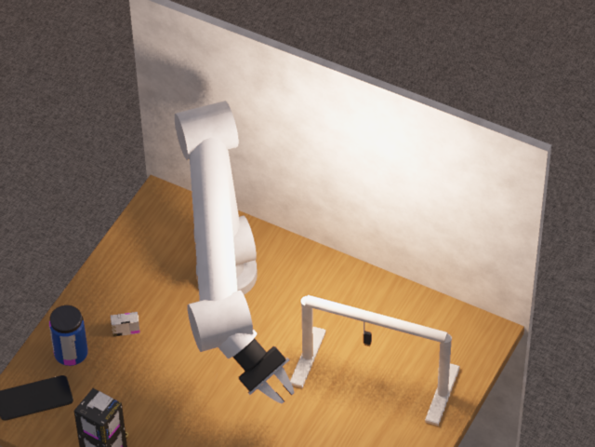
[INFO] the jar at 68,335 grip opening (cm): 7
